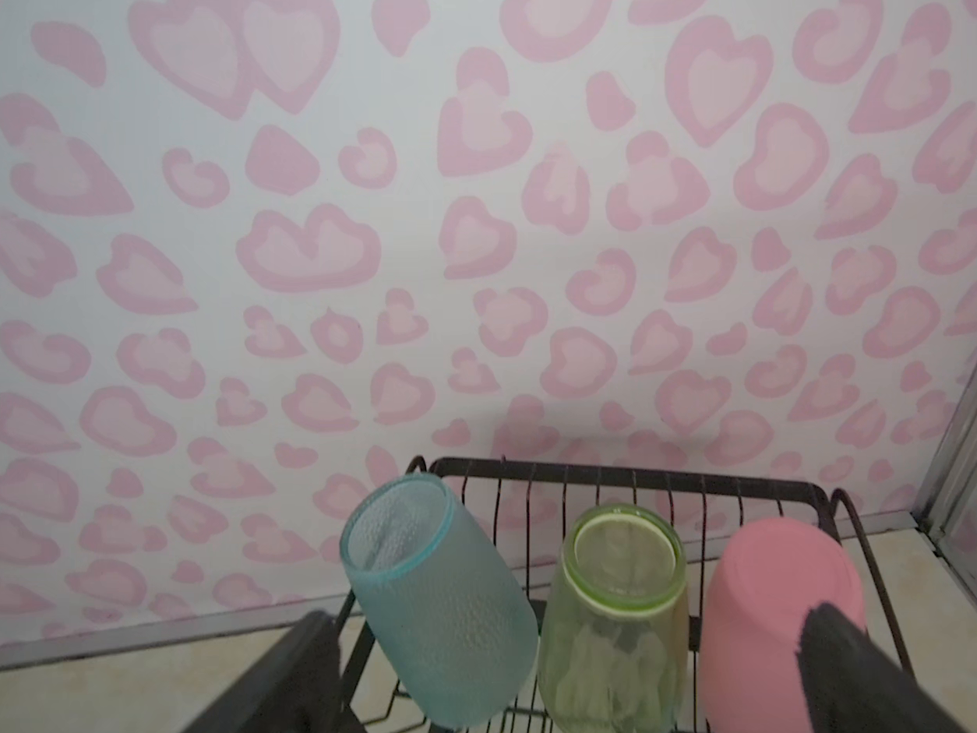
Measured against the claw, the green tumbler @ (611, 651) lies right.
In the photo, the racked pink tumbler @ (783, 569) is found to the right of the gripper.
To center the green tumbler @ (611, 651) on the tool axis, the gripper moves 2.2 cm to the right and 14.3 cm down.
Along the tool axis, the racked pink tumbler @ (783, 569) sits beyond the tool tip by 10.7 cm.
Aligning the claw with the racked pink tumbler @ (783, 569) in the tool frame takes 9.9 cm to the right and 10.5 cm down.
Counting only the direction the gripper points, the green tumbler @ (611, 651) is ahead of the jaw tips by 9.6 cm.
